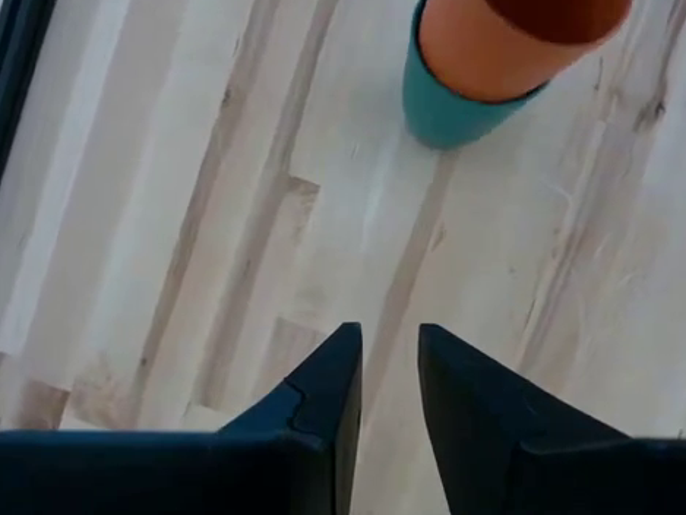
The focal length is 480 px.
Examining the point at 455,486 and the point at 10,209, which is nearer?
the point at 455,486

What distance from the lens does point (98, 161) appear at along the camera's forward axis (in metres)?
0.353

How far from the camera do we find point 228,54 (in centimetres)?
34.8

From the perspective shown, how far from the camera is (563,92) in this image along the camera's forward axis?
340mm

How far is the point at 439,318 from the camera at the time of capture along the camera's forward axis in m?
0.346

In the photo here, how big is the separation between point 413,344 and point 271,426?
0.970 ft

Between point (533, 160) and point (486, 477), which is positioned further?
point (533, 160)

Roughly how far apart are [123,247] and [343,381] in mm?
325

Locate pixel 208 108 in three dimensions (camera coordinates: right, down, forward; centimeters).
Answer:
(-9.9, -10.9, 34.9)

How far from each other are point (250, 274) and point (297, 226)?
0.050 metres

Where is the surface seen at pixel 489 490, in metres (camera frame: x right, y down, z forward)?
(0.020, 0.032, 0.064)

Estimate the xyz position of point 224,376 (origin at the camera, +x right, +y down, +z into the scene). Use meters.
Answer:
(-0.088, 0.089, 0.352)

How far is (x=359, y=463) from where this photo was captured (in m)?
0.349

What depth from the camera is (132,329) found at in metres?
0.354

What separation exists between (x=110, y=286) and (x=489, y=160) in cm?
29.5

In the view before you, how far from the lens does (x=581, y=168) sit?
0.341 m

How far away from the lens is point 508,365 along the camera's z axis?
1.130 ft

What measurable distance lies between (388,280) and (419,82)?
0.468 ft

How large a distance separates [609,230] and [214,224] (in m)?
0.288

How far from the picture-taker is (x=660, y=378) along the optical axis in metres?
0.341

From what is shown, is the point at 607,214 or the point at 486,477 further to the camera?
the point at 607,214
